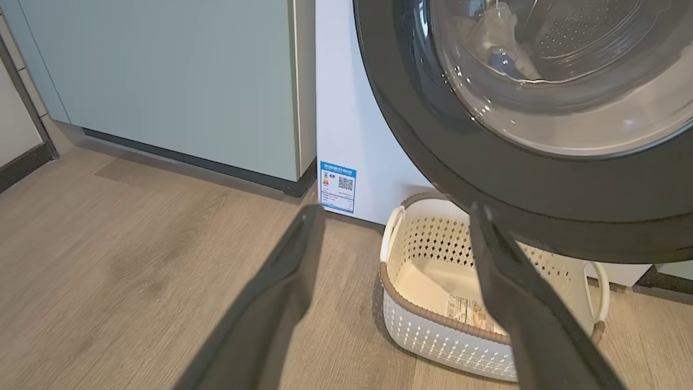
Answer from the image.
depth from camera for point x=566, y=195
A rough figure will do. 0.38 metres
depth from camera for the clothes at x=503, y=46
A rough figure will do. 0.43 metres
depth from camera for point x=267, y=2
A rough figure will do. 0.49 metres
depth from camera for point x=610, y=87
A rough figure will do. 0.41 metres
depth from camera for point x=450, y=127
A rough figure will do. 0.47 metres
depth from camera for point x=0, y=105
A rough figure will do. 0.76 metres
